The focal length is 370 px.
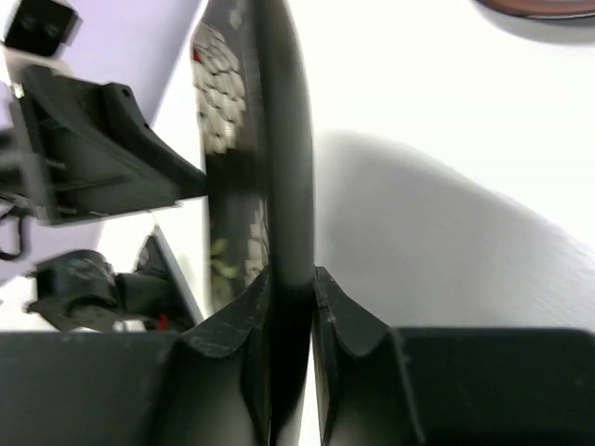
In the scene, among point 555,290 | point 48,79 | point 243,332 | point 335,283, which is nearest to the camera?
point 243,332

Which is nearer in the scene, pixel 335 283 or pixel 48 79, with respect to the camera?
pixel 335 283

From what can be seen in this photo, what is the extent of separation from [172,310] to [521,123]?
0.411 m

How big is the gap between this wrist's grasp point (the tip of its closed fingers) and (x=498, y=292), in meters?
0.140

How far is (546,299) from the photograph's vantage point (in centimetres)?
19.9

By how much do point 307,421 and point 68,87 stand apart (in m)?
0.300

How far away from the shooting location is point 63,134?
8.41 inches

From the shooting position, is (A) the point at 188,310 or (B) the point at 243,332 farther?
(A) the point at 188,310

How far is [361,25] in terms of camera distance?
12.02 inches

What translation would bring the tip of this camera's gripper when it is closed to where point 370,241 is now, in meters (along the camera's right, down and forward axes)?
(0.057, -0.006, 0.128)

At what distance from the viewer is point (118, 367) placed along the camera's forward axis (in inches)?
1.25

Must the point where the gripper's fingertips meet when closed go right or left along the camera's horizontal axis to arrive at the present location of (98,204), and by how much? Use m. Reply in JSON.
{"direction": "left", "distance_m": 0.120}

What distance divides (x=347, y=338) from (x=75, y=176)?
21.0 cm

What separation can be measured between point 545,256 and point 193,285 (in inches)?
13.67

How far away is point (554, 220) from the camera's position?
20.1cm

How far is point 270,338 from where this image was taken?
0.103 m

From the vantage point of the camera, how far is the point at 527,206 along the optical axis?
210 mm

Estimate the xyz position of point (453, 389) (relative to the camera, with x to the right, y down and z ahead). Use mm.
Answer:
(13, 14, 30)

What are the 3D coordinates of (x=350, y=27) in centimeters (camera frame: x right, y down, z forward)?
(4.8, -16.8, 31.4)

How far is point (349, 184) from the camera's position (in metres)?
0.296

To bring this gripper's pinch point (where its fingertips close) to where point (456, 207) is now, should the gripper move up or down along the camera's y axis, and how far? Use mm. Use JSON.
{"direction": "up", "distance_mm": 30}

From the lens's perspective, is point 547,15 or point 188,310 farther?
point 188,310

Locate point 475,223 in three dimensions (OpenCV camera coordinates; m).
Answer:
(0.114, 0.001, 0.228)

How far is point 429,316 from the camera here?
0.791 ft

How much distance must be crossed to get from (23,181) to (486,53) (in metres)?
0.300

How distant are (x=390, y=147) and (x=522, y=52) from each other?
0.098m

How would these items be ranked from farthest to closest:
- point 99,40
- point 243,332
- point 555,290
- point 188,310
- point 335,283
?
point 99,40 > point 188,310 > point 555,290 > point 335,283 > point 243,332
